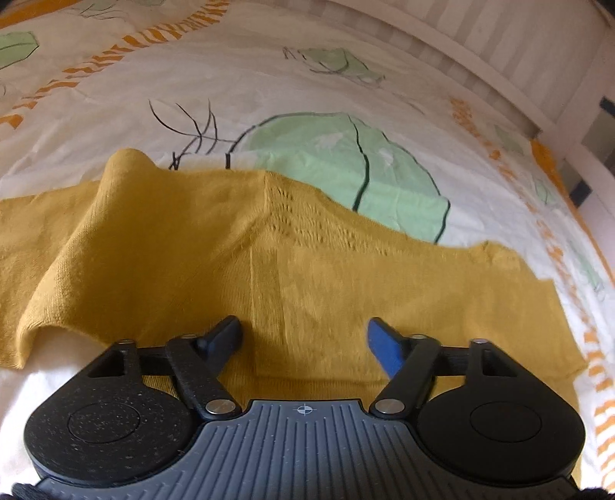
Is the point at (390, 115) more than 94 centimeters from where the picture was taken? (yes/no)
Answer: No.
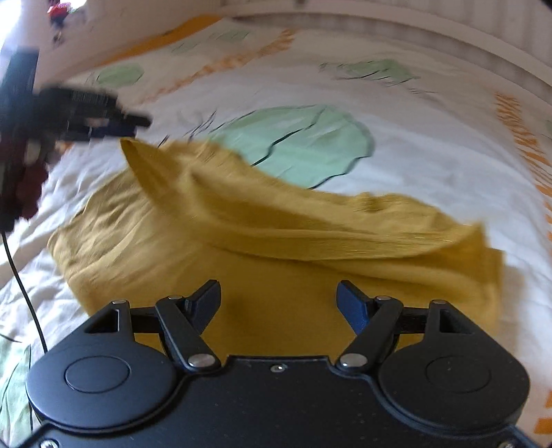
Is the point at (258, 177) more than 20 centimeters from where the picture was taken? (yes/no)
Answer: Yes.
